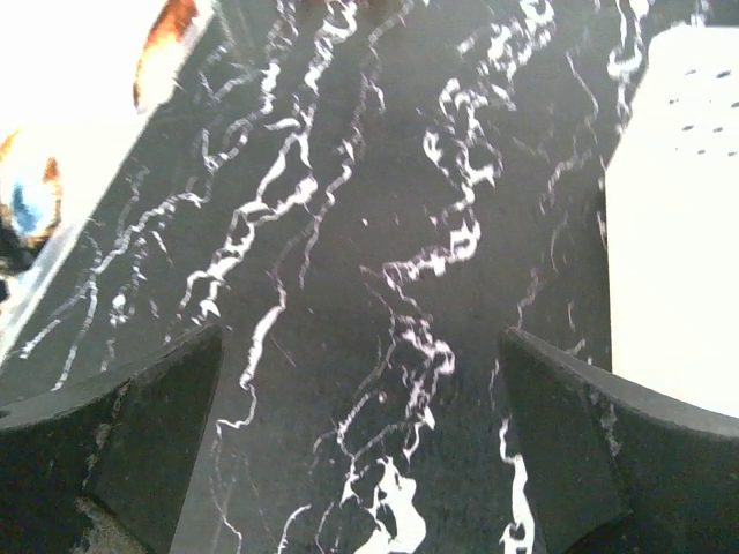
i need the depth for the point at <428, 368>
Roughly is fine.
23 centimeters
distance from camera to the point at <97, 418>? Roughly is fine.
8 centimeters
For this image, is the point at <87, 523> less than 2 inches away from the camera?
no
